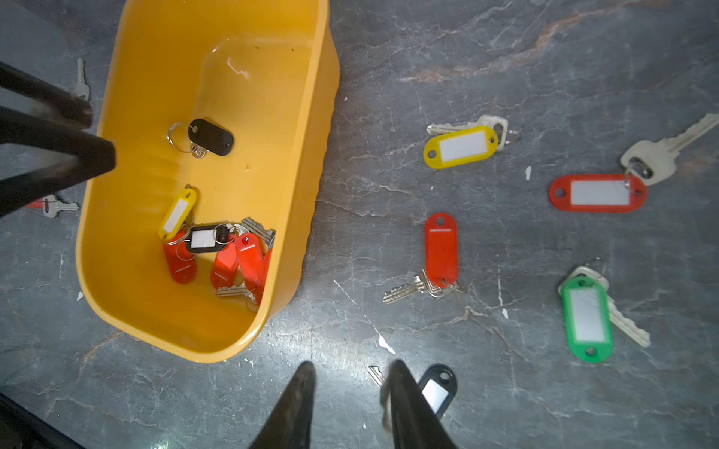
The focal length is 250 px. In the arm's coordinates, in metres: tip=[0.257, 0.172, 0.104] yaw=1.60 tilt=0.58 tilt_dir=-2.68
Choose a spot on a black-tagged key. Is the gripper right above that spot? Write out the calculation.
Black-tagged key: at (203, 239)
Spot straight below the gripper: (389, 304)
Gap right in the image ≈ -0.163 m
Gap up in the image ≈ 0.044 m
Image right, in the arm's axes = (cos(yaw), sin(yaw)) = (cos(1.60), sin(1.60)) = (-0.029, 1.000)
Image up, in the arm's axes = (-sin(yaw), cos(yaw)) = (-1.000, -0.029)
Move = gap right × image right + gap up × image up = -0.163 × (-0.029, 1.000) + 0.044 × (-1.000, -0.029) = (-0.039, -0.164) m
New position = tip + move = (0.257, 0.172) + (-0.039, -0.164) = (0.218, 0.008) m
Distance to move = √((-0.039)² + (-0.164)²) = 0.169 m
Lined up (within 0.02 m)? 0.169 ≥ 0.02, so no
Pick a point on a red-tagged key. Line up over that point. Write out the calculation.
Red-tagged key: at (578, 192)
Spot straight below the gripper: (389, 304)
Gap right in the image ≈ 0.120 m
Gap up in the image ≈ 0.074 m
Image right, in the arm's axes = (cos(yaw), sin(yaw)) = (cos(1.60), sin(1.60)) = (-0.029, 1.000)
Image up, in the arm's axes = (-sin(yaw), cos(yaw)) = (-1.000, -0.029)
Move = gap right × image right + gap up × image up = 0.120 × (-0.029, 1.000) + 0.074 × (-1.000, -0.029) = (-0.077, 0.118) m
New position = tip + move = (0.257, 0.172) + (-0.077, 0.118) = (0.180, 0.290) m
Distance to move = √((-0.077)² + 0.118²) = 0.141 m
Lined up already (within 0.02 m)? 0.141 ≥ 0.02, so no
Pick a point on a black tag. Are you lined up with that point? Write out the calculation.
Black tag: at (215, 139)
Spot straight below the gripper: (389, 304)
Gap right in the image ≈ -0.156 m
Gap up in the image ≈ 0.129 m
Image right, in the arm's axes = (cos(yaw), sin(yaw)) = (cos(1.60), sin(1.60)) = (-0.029, 1.000)
Image up, in the arm's axes = (-sin(yaw), cos(yaw)) = (-1.000, -0.029)
Move = gap right × image right + gap up × image up = -0.156 × (-0.029, 1.000) + 0.129 × (-1.000, -0.029) = (-0.124, -0.160) m
New position = tip + move = (0.257, 0.172) + (-0.124, -0.160) = (0.133, 0.012) m
Distance to move = √((-0.124)² + (-0.160)²) = 0.202 m
Lined up (within 0.02 m)? 0.202 ≥ 0.02, so no
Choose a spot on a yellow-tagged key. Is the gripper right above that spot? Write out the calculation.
Yellow-tagged key: at (470, 145)
Spot straight below the gripper: (389, 304)
Gap right in the image ≈ 0.057 m
Gap up in the image ≈ 0.106 m
Image right, in the arm's axes = (cos(yaw), sin(yaw)) = (cos(1.60), sin(1.60)) = (-0.029, 1.000)
Image up, in the arm's axes = (-sin(yaw), cos(yaw)) = (-1.000, -0.029)
Move = gap right × image right + gap up × image up = 0.057 × (-0.029, 1.000) + 0.106 × (-1.000, -0.029) = (-0.108, 0.054) m
New position = tip + move = (0.257, 0.172) + (-0.108, 0.054) = (0.149, 0.226) m
Distance to move = √((-0.108)² + 0.054²) = 0.121 m
Lined up (within 0.02 m)? 0.121 ≥ 0.02, so no
